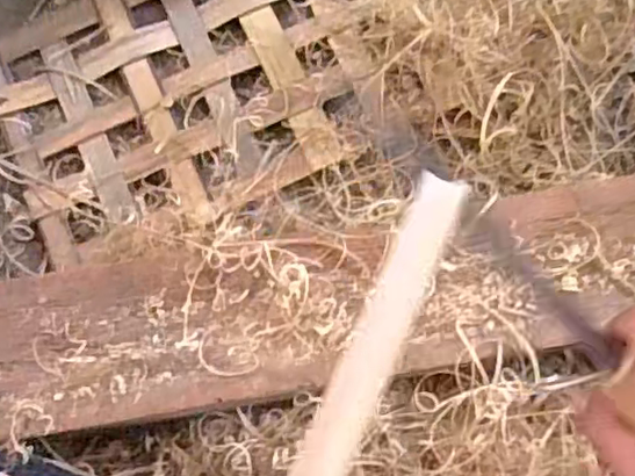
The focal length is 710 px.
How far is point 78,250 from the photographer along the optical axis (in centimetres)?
54.4

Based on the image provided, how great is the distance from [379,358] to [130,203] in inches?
12.04

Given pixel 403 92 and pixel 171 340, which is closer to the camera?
pixel 171 340

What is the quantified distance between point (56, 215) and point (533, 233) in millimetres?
358

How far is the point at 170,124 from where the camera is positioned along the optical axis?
1.858ft

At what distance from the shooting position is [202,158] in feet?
1.825

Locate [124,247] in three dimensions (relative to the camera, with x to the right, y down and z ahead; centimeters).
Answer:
(-14.6, 0.8, 53.8)

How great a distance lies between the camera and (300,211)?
0.541 meters

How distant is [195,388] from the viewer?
477 millimetres

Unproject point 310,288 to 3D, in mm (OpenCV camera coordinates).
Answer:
(-5, 35, 485)

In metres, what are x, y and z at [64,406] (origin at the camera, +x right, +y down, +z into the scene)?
(-0.171, 0.114, 0.476)

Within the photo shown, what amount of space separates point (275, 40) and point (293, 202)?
14.0cm

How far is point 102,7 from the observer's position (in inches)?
23.44

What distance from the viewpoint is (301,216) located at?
1.771 feet

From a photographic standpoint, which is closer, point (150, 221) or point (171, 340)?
point (171, 340)

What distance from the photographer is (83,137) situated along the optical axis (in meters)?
0.569

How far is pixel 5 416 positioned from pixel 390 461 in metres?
0.261

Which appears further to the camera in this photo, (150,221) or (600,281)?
(150,221)

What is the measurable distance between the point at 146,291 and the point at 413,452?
216 millimetres

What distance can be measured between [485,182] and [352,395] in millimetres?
287

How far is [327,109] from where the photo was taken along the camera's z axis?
0.559 m
